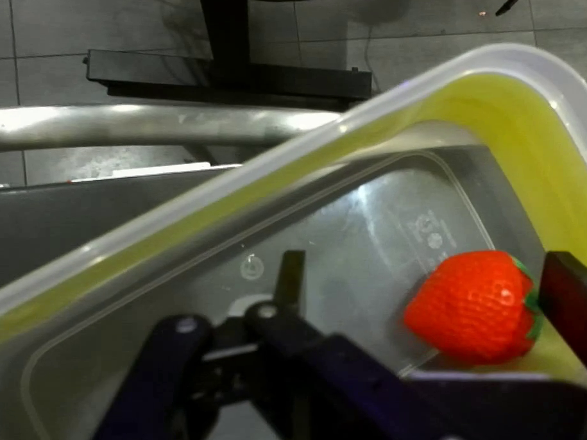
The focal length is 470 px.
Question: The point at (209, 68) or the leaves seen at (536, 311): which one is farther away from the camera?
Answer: the point at (209, 68)

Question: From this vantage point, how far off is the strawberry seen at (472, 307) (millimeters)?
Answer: 159 mm

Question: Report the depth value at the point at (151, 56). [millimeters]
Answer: 950 mm

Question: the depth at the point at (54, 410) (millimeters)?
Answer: 186 mm

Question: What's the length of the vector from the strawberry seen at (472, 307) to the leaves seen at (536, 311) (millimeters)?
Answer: 22 mm

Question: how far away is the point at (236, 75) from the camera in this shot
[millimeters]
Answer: 886 mm

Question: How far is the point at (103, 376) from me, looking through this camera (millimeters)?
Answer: 188 mm

